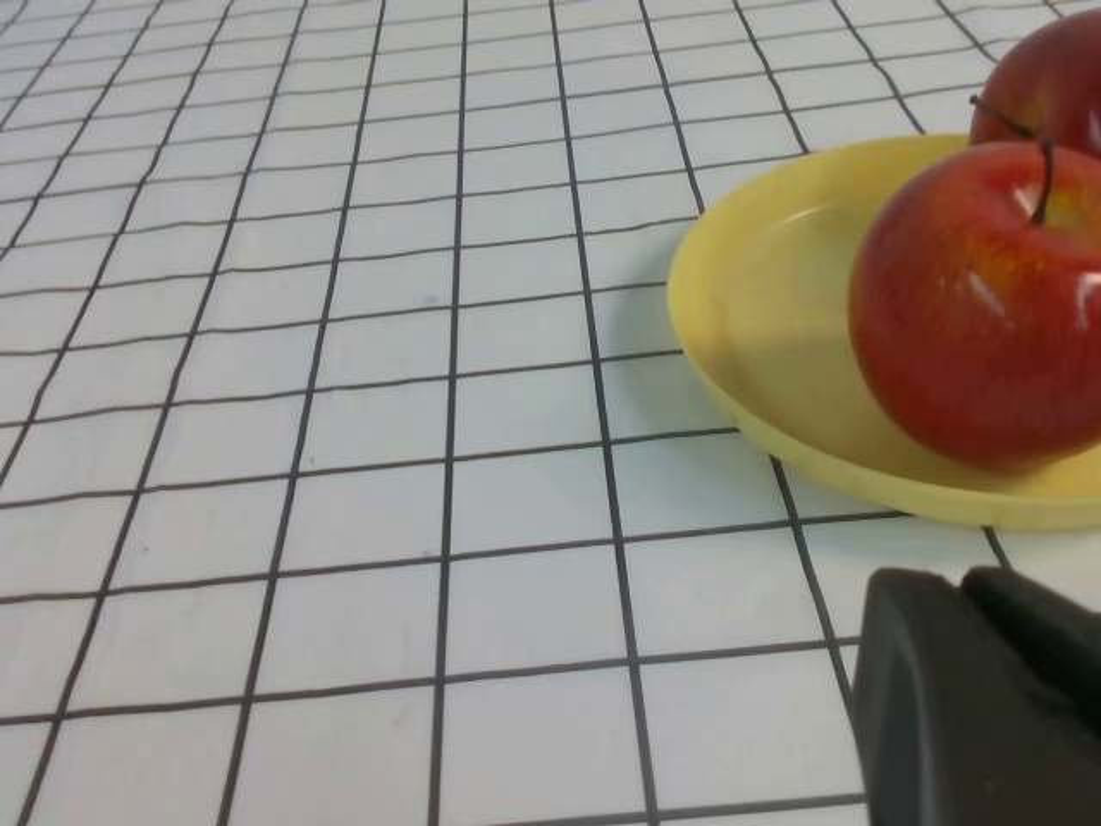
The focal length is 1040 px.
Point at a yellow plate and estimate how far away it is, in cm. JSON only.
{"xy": [759, 279], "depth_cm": 35.9}
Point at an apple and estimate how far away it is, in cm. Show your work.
Location: (976, 267)
Endpoints: (974, 148), (974, 465)
Apparent span = 465 − 148 = 317 px
True span ≈ 7.9 cm
Depth = focal length × true span ÷ apparent span = 1040 × 7.9 ÷ 317 = 25.9 cm
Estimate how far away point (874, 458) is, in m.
0.29
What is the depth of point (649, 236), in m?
0.39
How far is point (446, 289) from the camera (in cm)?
38.2
